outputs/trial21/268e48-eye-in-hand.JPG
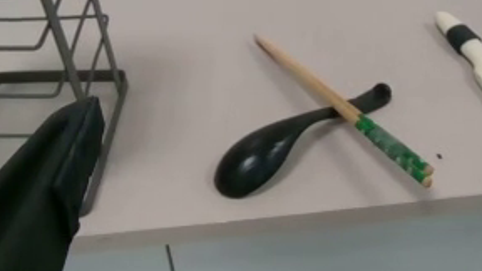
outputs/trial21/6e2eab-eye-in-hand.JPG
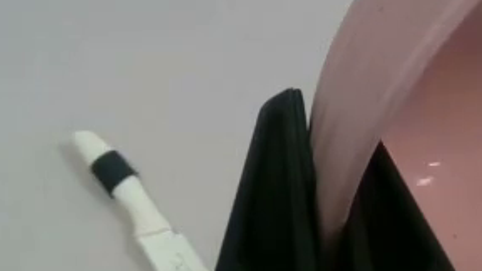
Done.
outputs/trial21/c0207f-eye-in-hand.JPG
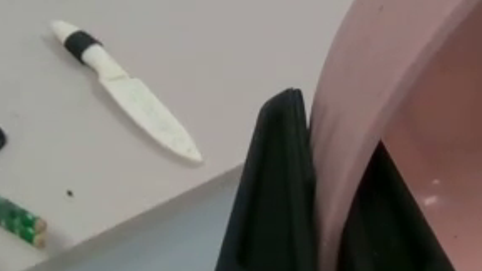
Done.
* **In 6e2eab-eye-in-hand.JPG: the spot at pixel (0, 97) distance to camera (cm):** 43.8
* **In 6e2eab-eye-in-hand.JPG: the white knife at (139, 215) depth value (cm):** 36.9
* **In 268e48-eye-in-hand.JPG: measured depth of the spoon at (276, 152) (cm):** 36.2
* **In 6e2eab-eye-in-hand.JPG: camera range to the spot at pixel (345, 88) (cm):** 8.9
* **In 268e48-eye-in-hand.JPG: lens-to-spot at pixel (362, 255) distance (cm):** 40.1
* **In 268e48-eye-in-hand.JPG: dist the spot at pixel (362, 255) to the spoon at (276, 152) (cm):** 11.0
